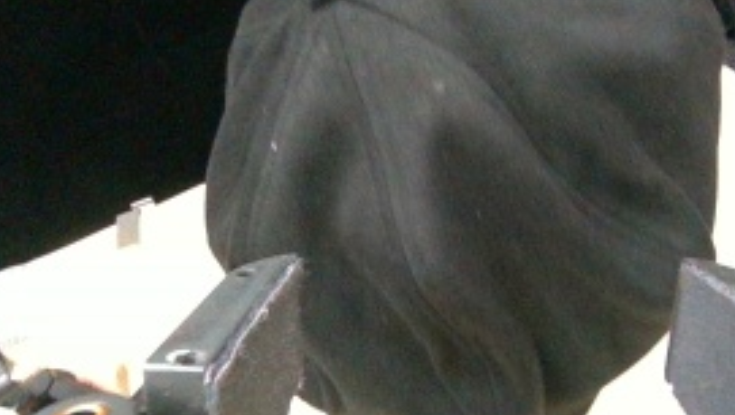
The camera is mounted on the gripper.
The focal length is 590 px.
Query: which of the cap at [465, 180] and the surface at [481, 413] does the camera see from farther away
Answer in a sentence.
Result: Ranking the cap at [465, 180] and the surface at [481, 413] by depth, the farther comes out as the surface at [481, 413].
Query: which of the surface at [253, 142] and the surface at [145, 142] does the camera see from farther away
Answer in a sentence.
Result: Ranking the surface at [253, 142] and the surface at [145, 142] by depth, the farther comes out as the surface at [145, 142].
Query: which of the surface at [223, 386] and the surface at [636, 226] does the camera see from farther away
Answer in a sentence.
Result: Ranking the surface at [223, 386] and the surface at [636, 226] by depth, the farther comes out as the surface at [636, 226].
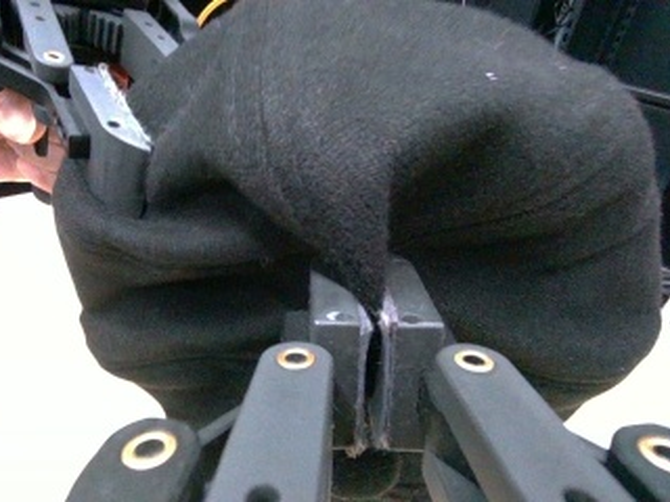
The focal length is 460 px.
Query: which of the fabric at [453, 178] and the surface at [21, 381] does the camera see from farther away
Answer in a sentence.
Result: Ranking the fabric at [453, 178] and the surface at [21, 381] by depth, the farther comes out as the surface at [21, 381].
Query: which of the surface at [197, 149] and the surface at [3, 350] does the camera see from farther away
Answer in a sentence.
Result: Ranking the surface at [197, 149] and the surface at [3, 350] by depth, the farther comes out as the surface at [3, 350].
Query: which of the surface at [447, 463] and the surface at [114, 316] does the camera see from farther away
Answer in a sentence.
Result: Ranking the surface at [447, 463] and the surface at [114, 316] by depth, the farther comes out as the surface at [114, 316].
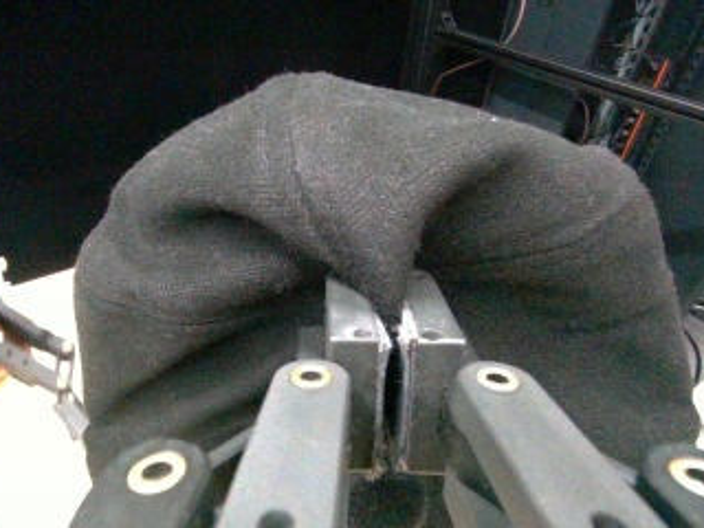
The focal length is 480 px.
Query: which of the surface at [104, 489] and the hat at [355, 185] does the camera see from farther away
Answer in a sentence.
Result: Ranking the surface at [104, 489] and the hat at [355, 185] by depth, the farther comes out as the hat at [355, 185].
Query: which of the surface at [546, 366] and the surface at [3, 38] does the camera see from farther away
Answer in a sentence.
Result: Ranking the surface at [546, 366] and the surface at [3, 38] by depth, the farther comes out as the surface at [3, 38].
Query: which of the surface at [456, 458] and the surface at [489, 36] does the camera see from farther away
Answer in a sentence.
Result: Ranking the surface at [456, 458] and the surface at [489, 36] by depth, the farther comes out as the surface at [489, 36].
